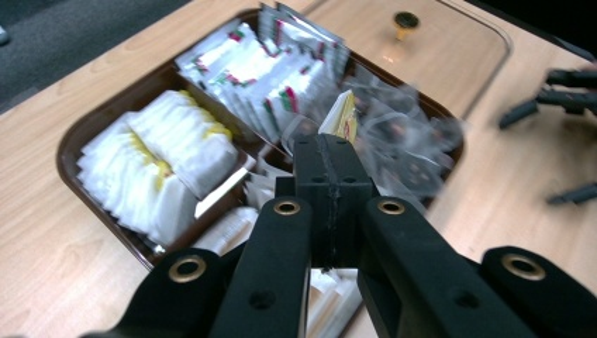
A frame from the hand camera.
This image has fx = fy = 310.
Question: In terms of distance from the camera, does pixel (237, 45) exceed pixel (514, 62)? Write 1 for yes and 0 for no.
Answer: 0

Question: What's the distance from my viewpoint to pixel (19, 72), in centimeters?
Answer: around 116.8cm

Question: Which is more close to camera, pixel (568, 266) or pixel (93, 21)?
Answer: pixel (568, 266)

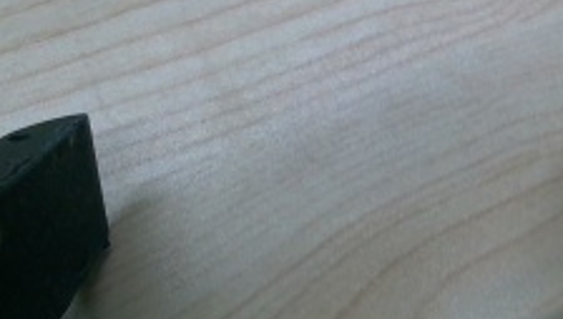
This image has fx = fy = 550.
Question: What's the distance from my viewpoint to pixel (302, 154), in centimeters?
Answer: around 10.1cm

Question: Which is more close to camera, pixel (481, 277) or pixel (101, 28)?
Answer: pixel (481, 277)

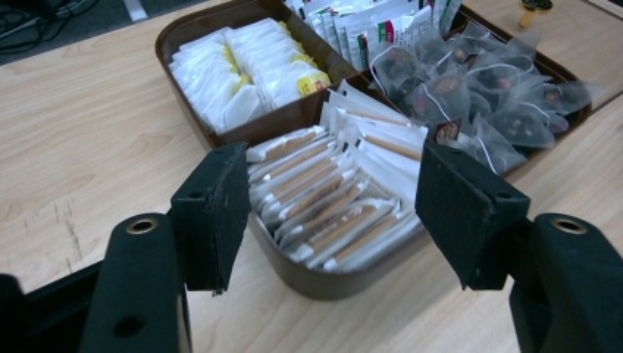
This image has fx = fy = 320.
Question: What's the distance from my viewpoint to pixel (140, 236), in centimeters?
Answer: around 7.0cm

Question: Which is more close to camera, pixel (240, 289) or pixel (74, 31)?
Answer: pixel (240, 289)

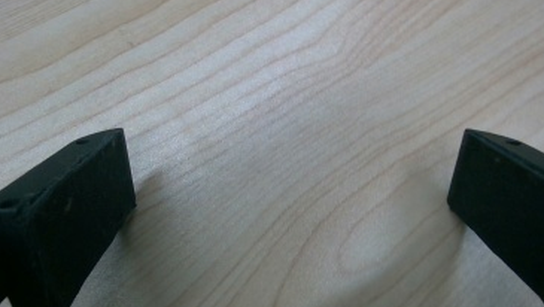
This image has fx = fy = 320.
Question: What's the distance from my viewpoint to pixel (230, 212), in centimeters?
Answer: around 9.4cm

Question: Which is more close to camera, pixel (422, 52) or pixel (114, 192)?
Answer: pixel (114, 192)

